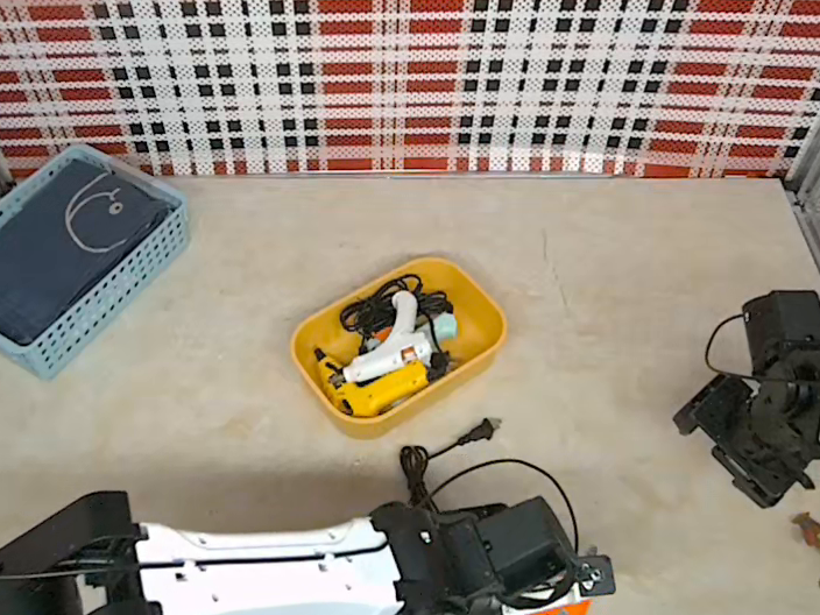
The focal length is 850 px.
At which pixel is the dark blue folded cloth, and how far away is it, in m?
(86, 216), 1.093 m
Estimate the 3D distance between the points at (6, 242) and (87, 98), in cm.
23.0
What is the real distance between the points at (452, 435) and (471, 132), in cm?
48.0
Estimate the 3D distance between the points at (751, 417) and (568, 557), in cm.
23.9
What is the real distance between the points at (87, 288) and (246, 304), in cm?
19.5
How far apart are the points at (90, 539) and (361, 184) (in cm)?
84.6
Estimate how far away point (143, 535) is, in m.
0.473
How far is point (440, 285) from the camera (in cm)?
107.4
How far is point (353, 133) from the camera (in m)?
1.250
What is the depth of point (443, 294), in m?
1.050
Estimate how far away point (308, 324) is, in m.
1.007
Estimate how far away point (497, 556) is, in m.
0.610
